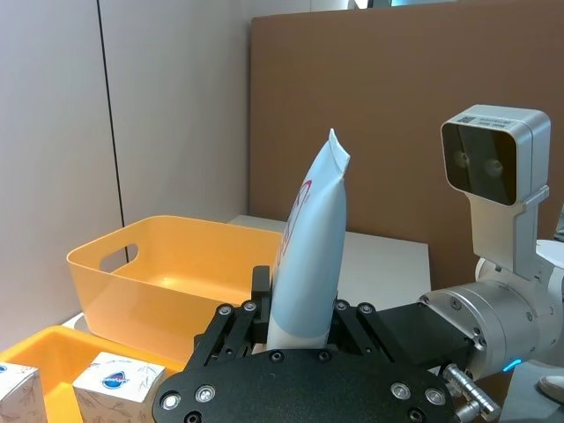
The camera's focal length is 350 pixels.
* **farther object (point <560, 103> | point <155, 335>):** point <560, 103>
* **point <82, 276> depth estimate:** 0.42 m
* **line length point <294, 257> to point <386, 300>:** 0.53 m
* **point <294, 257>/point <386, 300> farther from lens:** point <386, 300>
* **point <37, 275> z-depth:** 0.45 m
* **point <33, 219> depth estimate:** 0.44 m
